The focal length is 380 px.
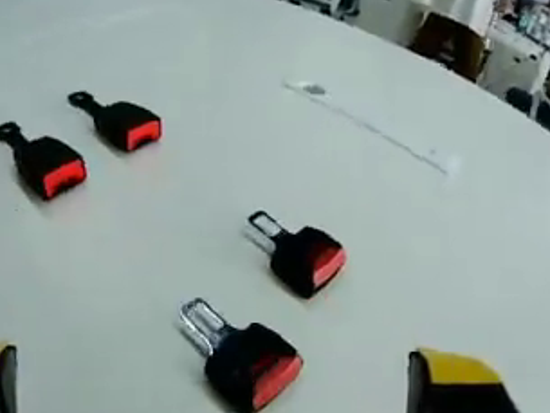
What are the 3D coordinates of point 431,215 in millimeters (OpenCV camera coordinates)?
(198, 13, 451)

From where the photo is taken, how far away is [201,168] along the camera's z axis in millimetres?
444

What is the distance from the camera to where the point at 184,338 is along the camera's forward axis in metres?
0.27

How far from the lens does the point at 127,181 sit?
1.317ft

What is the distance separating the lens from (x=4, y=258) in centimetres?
28.2

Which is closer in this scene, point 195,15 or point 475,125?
point 475,125

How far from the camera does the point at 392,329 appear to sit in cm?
31.2

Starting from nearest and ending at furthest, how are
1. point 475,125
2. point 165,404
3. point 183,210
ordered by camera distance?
point 165,404 < point 183,210 < point 475,125

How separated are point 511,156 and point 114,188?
2.323 ft

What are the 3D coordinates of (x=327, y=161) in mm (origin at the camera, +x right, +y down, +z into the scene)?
(71, -59, 503)

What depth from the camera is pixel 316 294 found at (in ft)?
1.08

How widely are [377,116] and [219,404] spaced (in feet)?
1.82

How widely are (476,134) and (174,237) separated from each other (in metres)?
0.64

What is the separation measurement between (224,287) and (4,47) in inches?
34.72

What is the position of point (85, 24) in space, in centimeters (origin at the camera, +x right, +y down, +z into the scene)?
(-53.0, -53.5, 91.7)

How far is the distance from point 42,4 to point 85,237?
1.34 meters

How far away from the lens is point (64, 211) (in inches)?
13.63

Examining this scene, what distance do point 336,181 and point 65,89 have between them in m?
0.48

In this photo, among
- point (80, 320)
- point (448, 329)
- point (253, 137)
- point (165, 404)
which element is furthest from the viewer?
point (253, 137)

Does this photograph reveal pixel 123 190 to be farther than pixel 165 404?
Yes

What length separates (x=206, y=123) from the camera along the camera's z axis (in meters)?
0.53

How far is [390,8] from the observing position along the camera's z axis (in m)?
2.78
